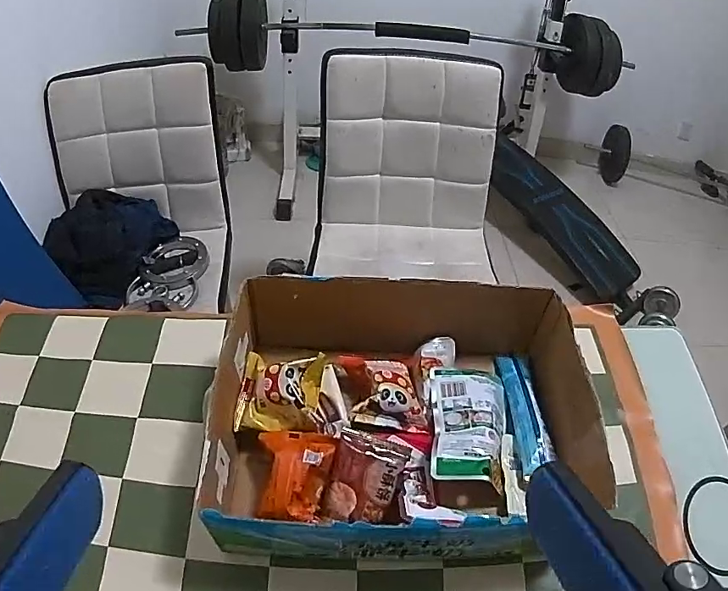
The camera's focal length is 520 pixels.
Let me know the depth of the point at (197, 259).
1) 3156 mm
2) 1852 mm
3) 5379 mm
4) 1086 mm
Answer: 4
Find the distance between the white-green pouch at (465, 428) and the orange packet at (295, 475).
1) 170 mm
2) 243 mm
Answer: 1
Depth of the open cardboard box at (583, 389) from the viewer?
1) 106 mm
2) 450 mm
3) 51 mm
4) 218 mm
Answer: 2
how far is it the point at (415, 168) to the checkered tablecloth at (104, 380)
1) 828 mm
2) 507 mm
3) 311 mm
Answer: 1
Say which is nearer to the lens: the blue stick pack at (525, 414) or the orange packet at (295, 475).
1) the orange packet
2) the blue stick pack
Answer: 1
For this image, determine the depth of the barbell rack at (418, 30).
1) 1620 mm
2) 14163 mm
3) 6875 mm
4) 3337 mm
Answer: 1
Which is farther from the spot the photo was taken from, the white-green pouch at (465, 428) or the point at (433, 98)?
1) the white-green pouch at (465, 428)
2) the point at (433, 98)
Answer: 2
